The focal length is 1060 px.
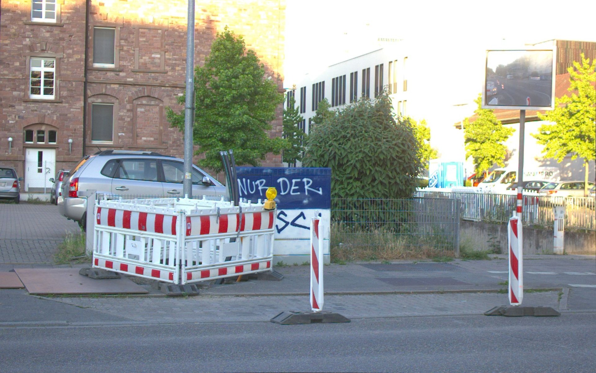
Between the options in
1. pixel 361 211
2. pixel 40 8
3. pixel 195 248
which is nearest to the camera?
pixel 195 248

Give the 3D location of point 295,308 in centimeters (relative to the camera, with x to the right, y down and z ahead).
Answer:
(-1, 143, 1216)

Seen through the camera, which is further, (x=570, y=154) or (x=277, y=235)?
(x=570, y=154)

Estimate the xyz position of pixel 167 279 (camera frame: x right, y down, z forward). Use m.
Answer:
(-1.71, 1.29, 14.18)

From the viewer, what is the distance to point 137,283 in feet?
46.4

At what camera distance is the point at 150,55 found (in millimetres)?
53917

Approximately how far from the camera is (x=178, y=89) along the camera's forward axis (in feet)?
178

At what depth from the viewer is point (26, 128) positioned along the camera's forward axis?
2043 inches

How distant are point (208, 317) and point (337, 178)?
20.8ft

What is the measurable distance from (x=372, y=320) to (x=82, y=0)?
4350 cm

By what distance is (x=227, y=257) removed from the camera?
48.0 feet

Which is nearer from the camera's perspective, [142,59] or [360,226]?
[360,226]

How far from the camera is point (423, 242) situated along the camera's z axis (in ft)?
62.8

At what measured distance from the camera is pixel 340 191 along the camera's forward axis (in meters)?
20.4

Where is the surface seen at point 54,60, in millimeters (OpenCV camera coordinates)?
(-11922, -5970, 52416)

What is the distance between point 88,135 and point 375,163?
113ft

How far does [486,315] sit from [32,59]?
43.0 meters

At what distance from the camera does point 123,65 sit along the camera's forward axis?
176ft

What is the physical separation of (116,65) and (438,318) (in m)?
43.4

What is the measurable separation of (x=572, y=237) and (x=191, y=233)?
1605 centimetres

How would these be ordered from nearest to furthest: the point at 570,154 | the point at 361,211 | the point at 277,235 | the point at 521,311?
the point at 521,311 < the point at 277,235 < the point at 361,211 < the point at 570,154

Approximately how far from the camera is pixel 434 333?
10772mm

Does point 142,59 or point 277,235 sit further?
point 142,59
